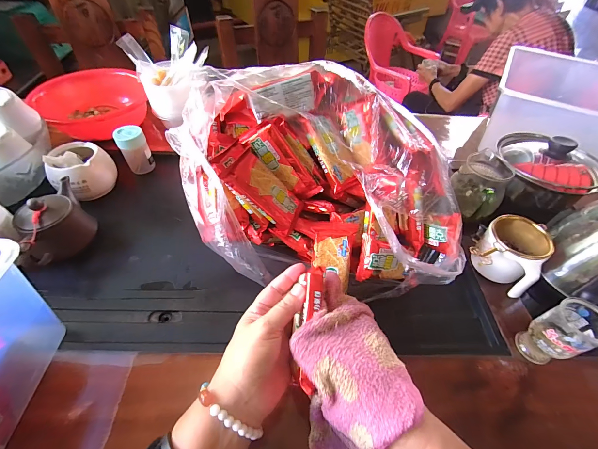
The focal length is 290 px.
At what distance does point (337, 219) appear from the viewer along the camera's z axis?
398 mm

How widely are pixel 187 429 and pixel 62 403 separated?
0.230 m

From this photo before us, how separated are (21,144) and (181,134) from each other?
0.340m

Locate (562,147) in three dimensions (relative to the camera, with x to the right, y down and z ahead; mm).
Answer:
(430, -125, 467)

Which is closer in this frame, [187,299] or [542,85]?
[187,299]

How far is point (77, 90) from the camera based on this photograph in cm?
63.0

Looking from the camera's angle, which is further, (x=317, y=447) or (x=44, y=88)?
(x=44, y=88)

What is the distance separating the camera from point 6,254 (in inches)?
10.29

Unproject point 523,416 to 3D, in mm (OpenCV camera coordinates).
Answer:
(249, 214, 318)

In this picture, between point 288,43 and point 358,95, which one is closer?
point 358,95

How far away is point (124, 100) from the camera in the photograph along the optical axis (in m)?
0.663

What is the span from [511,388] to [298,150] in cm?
39.0

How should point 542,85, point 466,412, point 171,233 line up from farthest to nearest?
point 542,85, point 171,233, point 466,412

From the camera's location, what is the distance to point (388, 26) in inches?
66.40

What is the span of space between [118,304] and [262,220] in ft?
0.775

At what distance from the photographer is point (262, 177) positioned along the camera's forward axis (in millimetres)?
367

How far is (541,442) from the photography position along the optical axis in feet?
1.009

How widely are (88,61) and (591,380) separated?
5.382 ft

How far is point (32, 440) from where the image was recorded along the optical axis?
31.2 cm

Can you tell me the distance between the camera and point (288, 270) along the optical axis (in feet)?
1.086

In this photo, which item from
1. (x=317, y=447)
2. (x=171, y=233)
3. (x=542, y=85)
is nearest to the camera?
(x=317, y=447)

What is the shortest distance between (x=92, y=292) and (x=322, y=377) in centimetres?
36.3

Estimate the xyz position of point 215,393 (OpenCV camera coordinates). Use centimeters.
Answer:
(-7.0, 14.2, 24.0)
